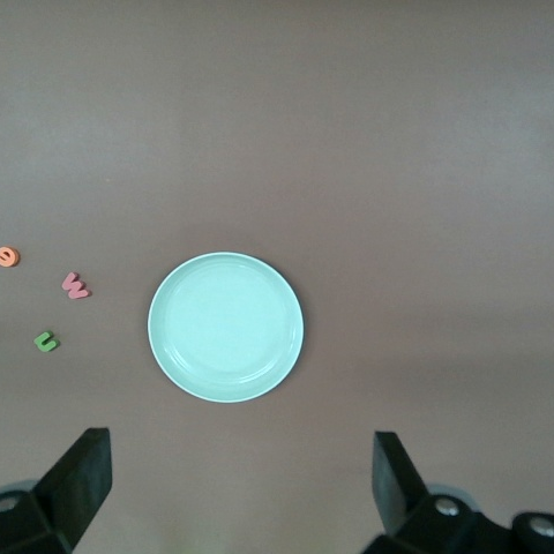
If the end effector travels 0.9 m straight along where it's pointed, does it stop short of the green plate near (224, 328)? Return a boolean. false
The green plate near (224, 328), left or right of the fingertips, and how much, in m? 0.052 m to the left
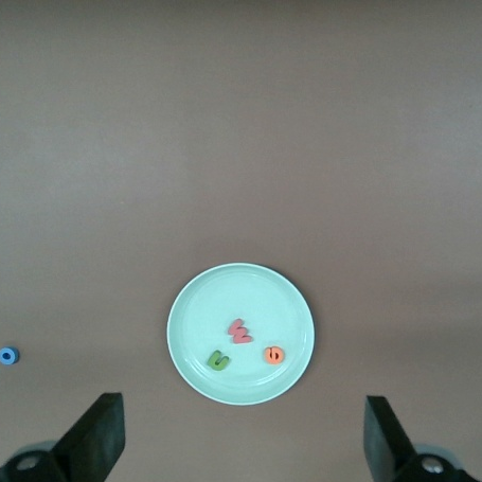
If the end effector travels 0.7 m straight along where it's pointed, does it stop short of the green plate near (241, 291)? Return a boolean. false
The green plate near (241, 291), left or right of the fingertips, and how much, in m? 0.032 m to the left
